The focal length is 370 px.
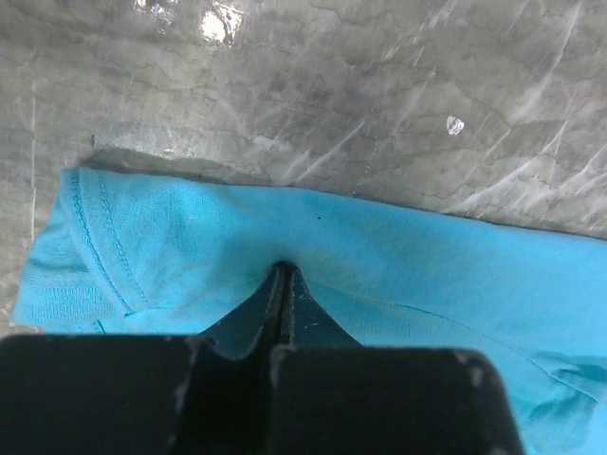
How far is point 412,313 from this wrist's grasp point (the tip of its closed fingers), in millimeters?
59

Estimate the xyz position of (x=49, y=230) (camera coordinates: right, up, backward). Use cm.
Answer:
(-9.3, 0.0, -13.5)

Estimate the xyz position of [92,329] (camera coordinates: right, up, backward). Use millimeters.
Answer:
(-85, -40, -150)

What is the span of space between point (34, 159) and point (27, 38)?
0.038m

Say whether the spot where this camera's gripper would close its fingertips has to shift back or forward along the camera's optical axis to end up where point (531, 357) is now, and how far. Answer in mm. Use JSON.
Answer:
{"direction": "forward", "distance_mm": 30}

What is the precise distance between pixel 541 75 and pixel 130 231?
156 millimetres

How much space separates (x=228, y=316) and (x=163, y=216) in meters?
0.057

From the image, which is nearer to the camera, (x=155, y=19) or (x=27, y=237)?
(x=155, y=19)

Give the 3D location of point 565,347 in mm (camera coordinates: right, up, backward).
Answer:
(127, -57, -177)

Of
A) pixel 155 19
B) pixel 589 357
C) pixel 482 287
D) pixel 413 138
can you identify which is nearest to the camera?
pixel 155 19

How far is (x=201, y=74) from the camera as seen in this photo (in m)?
0.121

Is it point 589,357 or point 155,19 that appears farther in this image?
point 589,357

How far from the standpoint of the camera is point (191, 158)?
0.132 metres

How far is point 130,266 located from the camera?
13.8 cm

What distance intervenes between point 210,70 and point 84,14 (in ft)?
0.130

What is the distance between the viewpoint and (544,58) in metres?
0.127

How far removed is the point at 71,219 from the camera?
129 mm

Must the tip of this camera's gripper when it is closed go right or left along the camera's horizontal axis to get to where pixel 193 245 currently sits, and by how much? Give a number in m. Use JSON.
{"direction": "left", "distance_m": 0.034}

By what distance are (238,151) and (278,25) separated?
4.3 centimetres

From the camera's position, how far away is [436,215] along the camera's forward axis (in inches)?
5.79

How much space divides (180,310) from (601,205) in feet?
0.585

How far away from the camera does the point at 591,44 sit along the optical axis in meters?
0.127

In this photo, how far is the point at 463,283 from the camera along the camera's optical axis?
0.520 feet

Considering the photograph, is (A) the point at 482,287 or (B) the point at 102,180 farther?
(A) the point at 482,287

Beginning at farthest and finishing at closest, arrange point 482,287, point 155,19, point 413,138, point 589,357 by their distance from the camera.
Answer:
1. point 589,357
2. point 482,287
3. point 413,138
4. point 155,19

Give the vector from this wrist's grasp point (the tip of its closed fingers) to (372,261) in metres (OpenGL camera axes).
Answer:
(0.034, 0.005, 0.000)

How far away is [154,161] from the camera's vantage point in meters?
0.131
